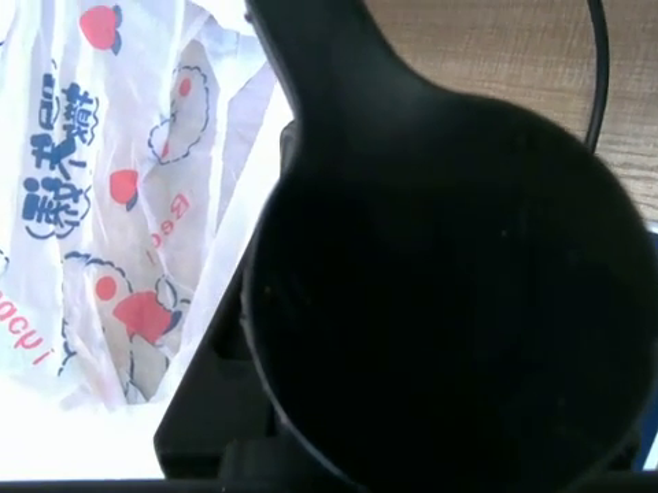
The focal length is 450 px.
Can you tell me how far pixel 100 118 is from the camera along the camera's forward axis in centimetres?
29.4

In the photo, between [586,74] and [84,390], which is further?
[84,390]

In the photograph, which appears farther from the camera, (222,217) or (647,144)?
(222,217)

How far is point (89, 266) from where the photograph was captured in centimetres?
31.5

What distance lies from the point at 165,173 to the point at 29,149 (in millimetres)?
84

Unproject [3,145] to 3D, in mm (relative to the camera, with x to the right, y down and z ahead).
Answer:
(-178, -55, 240)

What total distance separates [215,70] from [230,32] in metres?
0.03

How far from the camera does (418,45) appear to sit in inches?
9.97

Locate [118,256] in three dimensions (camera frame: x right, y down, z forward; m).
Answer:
(-0.151, 0.007, 0.319)

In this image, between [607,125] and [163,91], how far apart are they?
26.9cm

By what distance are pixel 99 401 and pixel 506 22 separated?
342mm

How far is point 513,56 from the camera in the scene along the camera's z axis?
0.752 ft

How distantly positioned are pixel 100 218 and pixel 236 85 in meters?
0.13

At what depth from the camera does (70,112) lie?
0.899 feet

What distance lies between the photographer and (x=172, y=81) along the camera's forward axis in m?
0.31

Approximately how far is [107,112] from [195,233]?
99mm

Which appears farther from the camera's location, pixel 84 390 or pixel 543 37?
pixel 84 390

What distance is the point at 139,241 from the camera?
316 mm

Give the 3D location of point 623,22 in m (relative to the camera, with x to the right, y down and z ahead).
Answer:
(0.138, -0.106, 0.211)

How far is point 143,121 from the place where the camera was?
31.0 cm

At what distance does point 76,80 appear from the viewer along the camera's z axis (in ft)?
0.90
